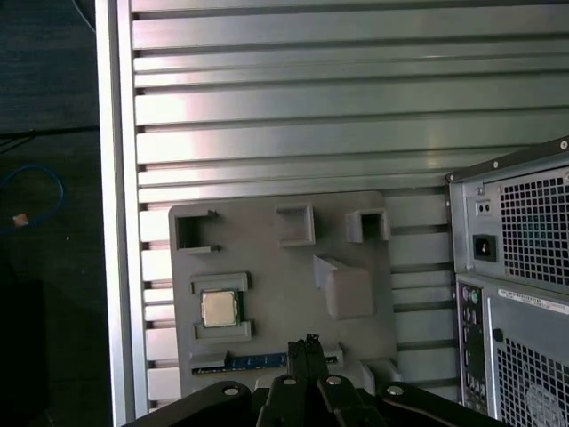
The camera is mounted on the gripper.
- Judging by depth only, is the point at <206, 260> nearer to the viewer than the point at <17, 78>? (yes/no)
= Yes.
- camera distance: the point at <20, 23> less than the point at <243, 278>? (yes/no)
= No.
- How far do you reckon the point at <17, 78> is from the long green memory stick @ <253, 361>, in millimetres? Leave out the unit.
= 1435
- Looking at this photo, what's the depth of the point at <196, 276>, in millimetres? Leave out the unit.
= 346
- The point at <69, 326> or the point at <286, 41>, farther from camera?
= point at <69, 326>
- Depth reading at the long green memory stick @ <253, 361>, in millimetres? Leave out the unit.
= 336
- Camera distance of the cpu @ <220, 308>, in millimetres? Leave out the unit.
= 337
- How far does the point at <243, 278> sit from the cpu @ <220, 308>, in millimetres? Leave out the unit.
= 36
